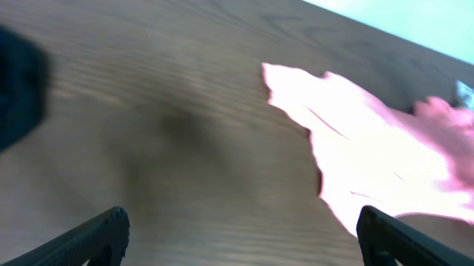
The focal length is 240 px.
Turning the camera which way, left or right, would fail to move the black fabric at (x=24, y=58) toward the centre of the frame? right
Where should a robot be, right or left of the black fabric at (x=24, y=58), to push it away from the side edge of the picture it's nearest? left
